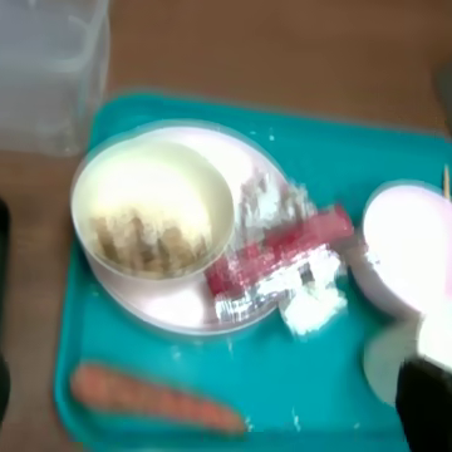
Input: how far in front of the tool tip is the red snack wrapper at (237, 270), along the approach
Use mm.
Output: 180 millimeters.
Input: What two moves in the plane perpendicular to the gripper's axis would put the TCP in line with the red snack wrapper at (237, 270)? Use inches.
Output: Right by 1.0 inches, down by 3.4 inches.
